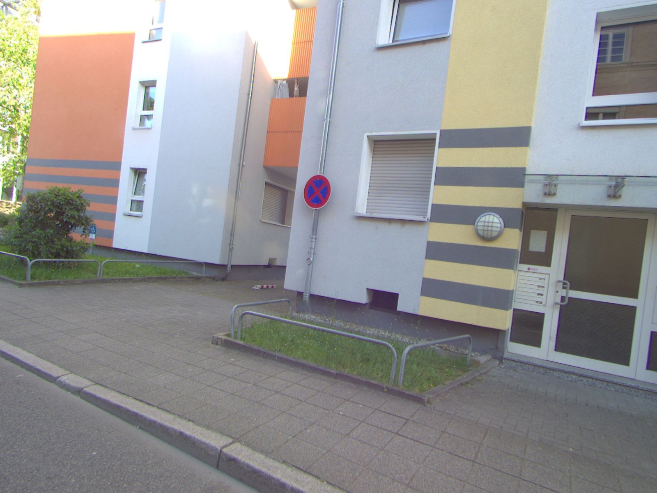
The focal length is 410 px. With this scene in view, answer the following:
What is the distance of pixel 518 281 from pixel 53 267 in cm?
968

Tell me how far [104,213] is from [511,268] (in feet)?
43.3

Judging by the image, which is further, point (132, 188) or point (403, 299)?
point (132, 188)

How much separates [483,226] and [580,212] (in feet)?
4.37

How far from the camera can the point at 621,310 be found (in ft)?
18.0

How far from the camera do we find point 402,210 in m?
6.87

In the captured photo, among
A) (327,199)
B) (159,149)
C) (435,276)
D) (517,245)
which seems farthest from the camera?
(159,149)

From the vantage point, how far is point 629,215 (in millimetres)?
5529

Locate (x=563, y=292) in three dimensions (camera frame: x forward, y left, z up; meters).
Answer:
(5.82, -3.33, -0.63)

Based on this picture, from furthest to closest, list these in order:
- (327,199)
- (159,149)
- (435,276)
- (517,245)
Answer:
(159,149), (327,199), (435,276), (517,245)

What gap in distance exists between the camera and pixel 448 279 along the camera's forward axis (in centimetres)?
617

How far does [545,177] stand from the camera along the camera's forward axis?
567 centimetres

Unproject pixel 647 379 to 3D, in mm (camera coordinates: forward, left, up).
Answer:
(5283, -4118, -1657)

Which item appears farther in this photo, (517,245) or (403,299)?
(403,299)

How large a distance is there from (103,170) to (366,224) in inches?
445

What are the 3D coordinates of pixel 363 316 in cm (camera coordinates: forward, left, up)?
(698, -60, -116)

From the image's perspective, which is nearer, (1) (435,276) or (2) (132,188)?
(1) (435,276)

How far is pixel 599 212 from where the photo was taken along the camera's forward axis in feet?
18.6

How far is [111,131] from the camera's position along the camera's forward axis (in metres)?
13.9

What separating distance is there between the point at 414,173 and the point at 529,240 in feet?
6.64

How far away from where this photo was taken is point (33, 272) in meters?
8.41

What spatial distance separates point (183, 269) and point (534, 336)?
9.98 meters

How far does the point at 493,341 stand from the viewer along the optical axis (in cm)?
593
